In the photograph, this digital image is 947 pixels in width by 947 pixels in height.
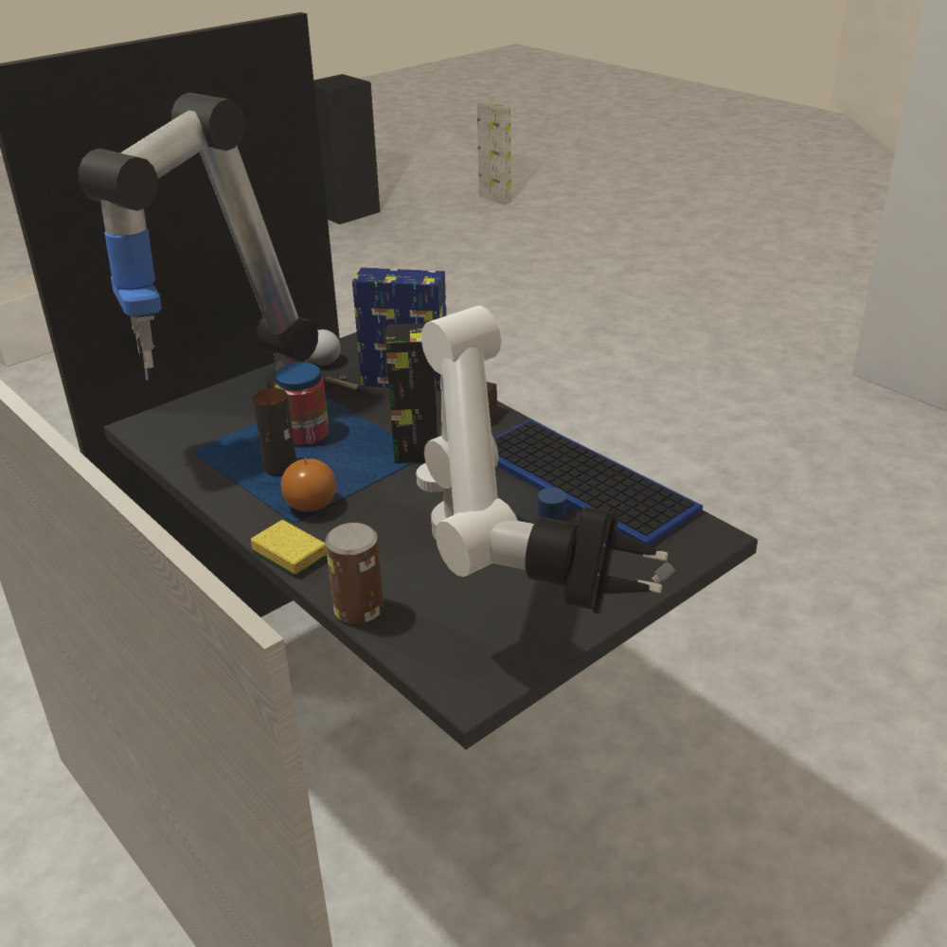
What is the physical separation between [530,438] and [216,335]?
69.1cm

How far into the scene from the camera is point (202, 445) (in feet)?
5.87

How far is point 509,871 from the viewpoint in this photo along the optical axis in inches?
73.26

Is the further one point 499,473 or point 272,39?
point 272,39

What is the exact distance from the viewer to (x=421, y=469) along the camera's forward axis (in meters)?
1.68

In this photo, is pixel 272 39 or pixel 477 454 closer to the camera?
pixel 477 454

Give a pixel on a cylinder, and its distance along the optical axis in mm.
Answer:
(552, 504), 1568 mm

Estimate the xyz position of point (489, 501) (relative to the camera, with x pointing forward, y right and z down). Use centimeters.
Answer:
(127.8, 1.9, 3.3)

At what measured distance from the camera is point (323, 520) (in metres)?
1.60

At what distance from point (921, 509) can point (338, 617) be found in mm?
1866

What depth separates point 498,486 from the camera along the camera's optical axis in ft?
5.47

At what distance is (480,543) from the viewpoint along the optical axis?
1.24m

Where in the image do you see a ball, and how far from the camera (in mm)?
(326, 348), 1978 mm

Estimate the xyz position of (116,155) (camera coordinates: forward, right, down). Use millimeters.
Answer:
(1458, -484, -431)

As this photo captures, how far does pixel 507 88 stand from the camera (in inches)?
251.62

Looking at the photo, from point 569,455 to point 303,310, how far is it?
74.1 cm

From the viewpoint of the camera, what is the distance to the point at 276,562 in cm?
150.5

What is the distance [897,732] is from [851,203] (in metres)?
3.12

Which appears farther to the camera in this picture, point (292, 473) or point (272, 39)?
point (272, 39)
